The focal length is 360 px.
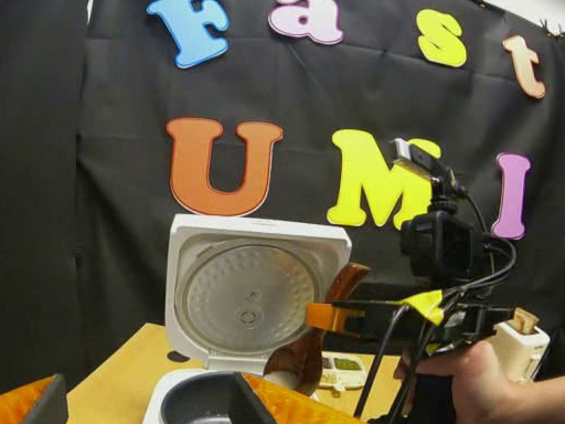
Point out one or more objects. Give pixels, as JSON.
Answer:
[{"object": "brown wooden spoon", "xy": [305, 359]}]

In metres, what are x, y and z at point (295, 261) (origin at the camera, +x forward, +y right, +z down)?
(0.423, 0.017, 0.066)

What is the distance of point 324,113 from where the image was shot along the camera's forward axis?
3.075 feet

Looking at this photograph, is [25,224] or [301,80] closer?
[25,224]

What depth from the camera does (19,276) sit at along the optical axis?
643mm

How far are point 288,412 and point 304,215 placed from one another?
834mm

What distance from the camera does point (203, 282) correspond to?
0.411m

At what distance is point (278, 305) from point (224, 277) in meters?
0.084

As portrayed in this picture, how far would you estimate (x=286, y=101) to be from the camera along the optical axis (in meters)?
0.925

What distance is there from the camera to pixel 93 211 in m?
0.852

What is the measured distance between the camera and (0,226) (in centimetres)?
58.9

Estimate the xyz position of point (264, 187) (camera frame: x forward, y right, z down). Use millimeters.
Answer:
(925, -46, -73)

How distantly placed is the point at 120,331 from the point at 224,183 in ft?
1.832

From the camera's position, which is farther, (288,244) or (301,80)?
(301,80)

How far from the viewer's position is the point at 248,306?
0.435 m

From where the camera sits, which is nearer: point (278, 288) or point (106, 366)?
point (278, 288)

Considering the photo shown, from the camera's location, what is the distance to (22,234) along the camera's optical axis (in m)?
0.652

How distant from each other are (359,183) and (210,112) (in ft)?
1.491
